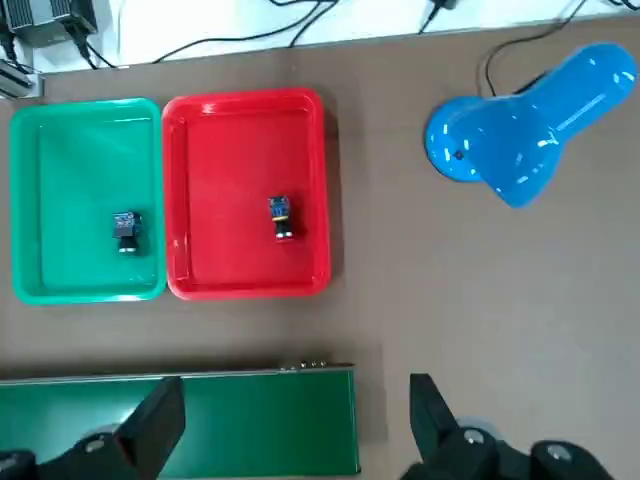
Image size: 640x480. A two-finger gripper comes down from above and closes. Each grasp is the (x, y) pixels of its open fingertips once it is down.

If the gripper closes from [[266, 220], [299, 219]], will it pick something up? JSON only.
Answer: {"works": true}

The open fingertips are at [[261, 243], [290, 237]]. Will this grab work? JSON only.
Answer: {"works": false, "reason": "finger_hits_object"}

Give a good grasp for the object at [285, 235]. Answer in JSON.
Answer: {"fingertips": [[269, 222], [298, 216]]}

